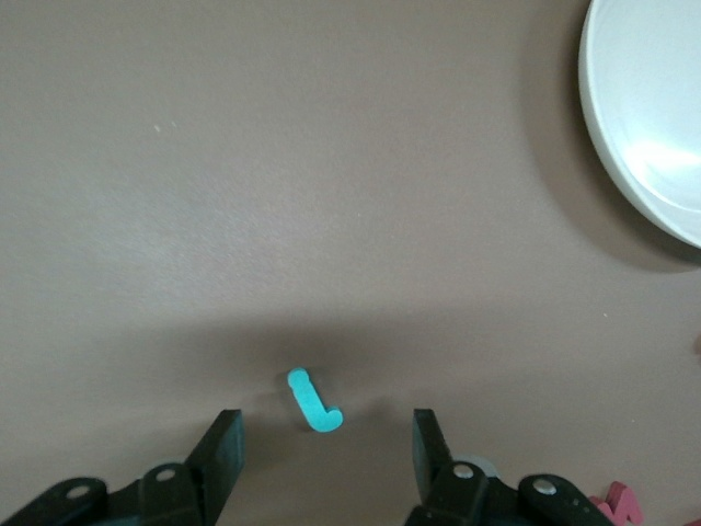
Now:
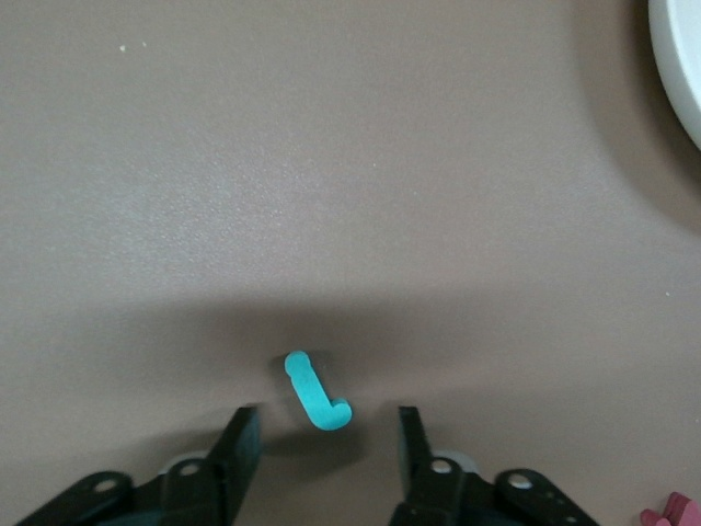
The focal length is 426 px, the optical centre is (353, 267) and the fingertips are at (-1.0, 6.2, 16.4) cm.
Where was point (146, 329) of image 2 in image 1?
[153, 349]
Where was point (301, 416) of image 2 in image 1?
[300, 421]
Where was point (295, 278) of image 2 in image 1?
[295, 308]
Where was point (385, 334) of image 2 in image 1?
[371, 352]
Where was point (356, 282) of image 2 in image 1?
[346, 310]
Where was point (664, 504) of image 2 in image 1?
[606, 491]
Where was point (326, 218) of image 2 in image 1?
[320, 259]
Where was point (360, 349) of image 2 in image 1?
[351, 365]
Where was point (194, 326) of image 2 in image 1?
[200, 347]
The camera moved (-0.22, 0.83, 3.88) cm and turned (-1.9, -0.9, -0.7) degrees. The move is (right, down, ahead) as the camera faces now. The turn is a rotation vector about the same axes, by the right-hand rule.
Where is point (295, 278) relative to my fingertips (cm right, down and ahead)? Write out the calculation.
Same point in image 1: (295, 308)
Lens distortion: small
Corrected for the turn = (295, 308) rotated by (1.9, 0.9, 0.7) degrees = (302, 293)
Disparity in y = 293 − 278 = 15 px
Pixels from centre = 293 − 267 = 26 px
Depth = (focal length × move down − pixels from centre × move ahead) / disparity = (426 × 0.83 − 26 × 3.88) / 15 = (353.58 − 100.88) / 15 = 252.7 / 15 = 16.8 cm
Right of the camera = (x − centre x) × depth / focal length = (295 − 353) × 16.8 / 426 = -2.3 cm
Down from the camera = (y − centre y) × depth / focal length = (278 − 267) × 16.8 / 426 = 0.4 cm
From the fingertips = (right, down, depth) − fingertips = (-2.3, 0.4, 16.8) − (-1.0, 6.2, 16.4) = (-1.3, -5.8, 0.4) cm
Between the fingers? no
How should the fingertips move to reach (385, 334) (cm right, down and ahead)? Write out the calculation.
Same point in image 1: (371, 352)
Lens distortion: small
Corrected for the turn = (371, 352) rotated by (1.9, 0.9, 0.7) degrees = (377, 338)
Disparity in x = 377 − 385 = -8 px, too small to triangulate
Depth by eye ≈ 17.2 cm
Right of the camera = (x − centre x) × depth / focal length = (385 − 353) × 17.2 / 426 = 1.3 cm
Down from the camera = (y − centre y) × depth / focal length = (334 − 267) × 17.2 / 426 = 2.7 cm
From the fingertips = (right, down, depth) − fingertips = (1.3, 2.7, 17.2) − (-1.0, 6.2, 16.4) = (2.3, -3.5, 0.8) cm
Between the fingers? no
